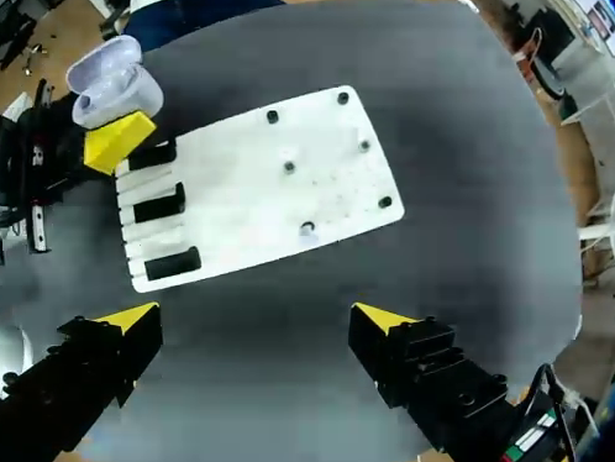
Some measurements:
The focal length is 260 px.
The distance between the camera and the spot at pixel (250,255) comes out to 24.6 cm.
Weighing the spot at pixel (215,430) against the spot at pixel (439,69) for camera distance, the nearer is the spot at pixel (215,430).
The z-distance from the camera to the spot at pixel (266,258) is 24.6 cm.
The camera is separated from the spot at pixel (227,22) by 27.6 cm.
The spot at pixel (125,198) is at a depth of 24.3 cm.
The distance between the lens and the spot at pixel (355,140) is 25.8 cm.
